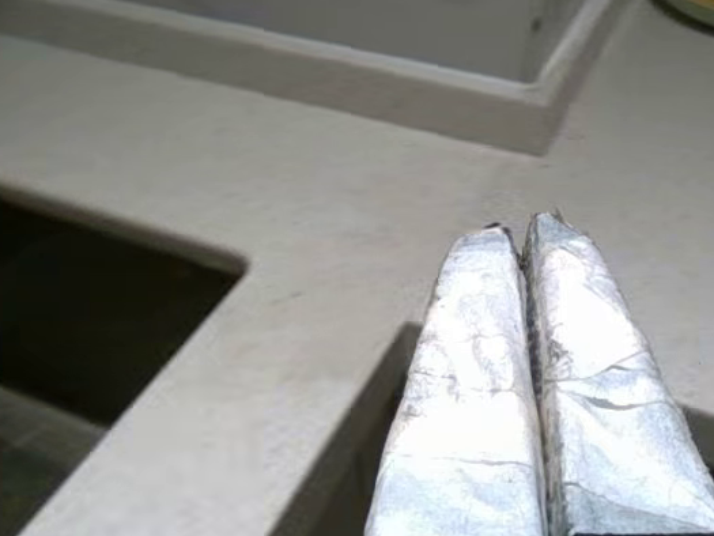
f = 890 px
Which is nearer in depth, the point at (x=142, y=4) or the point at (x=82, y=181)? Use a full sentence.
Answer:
Weighing the point at (x=142, y=4) against the point at (x=82, y=181) for camera distance, the nearer is the point at (x=82, y=181).
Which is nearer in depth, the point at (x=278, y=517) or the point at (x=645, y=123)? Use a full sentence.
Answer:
Weighing the point at (x=278, y=517) against the point at (x=645, y=123) for camera distance, the nearer is the point at (x=278, y=517).
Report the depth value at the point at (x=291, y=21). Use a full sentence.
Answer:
The distance from the camera to the point at (x=291, y=21) comes out to 61.5 centimetres.
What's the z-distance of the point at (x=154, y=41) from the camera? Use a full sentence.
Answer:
From the lens, the point at (x=154, y=41) is about 66.7 centimetres away.
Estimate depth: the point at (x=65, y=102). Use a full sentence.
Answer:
The distance between the lens and the point at (x=65, y=102) is 64.8 centimetres.
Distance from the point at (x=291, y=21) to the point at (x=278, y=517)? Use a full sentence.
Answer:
The real-world distance between the point at (x=278, y=517) and the point at (x=291, y=21) is approximately 35.8 centimetres.
